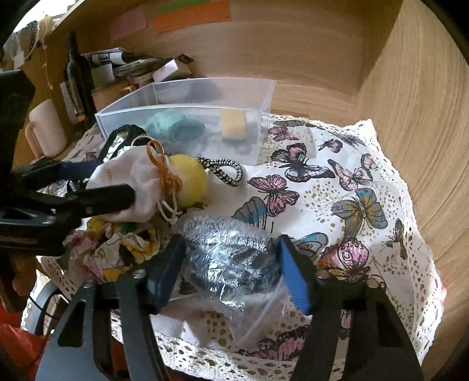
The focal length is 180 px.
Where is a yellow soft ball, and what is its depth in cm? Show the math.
Pixel: (193, 175)
Edges: (185, 155), (194, 203)
Size in the image = √((194 - 185)² + (203 - 155)²) = 49 px
True size ≈ 4.2 cm
Depth = focal length · true size / size in the image = 180 · 4.2 / 49 = 15.4 cm
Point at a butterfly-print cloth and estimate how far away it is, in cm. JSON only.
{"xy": [347, 216], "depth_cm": 12.6}
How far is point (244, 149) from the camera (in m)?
0.195
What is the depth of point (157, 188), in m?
0.127
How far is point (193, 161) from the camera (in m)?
0.148
